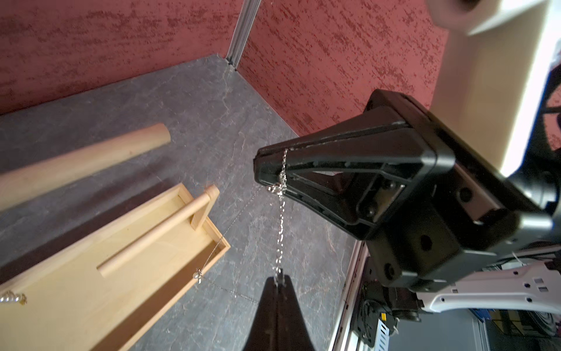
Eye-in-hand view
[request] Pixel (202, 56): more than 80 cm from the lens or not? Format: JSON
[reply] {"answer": false}
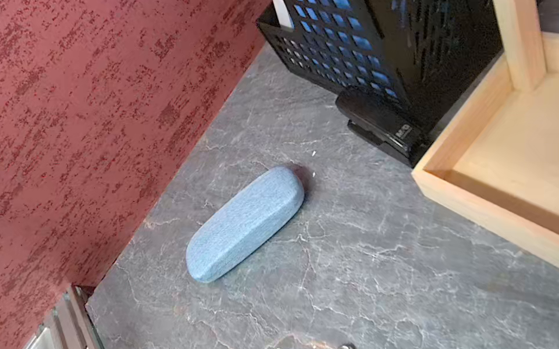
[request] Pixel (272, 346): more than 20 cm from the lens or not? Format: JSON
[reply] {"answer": true}
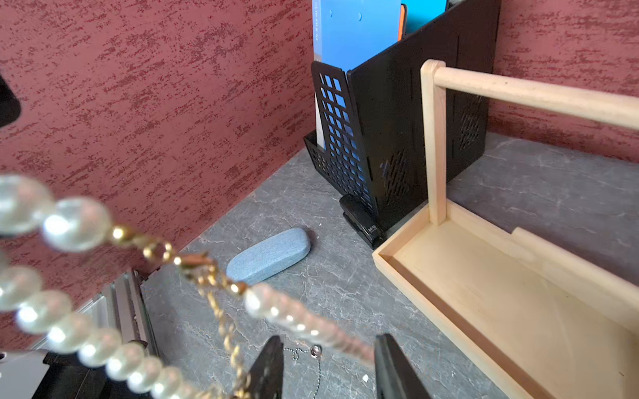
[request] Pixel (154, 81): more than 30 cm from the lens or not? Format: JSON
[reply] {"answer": true}
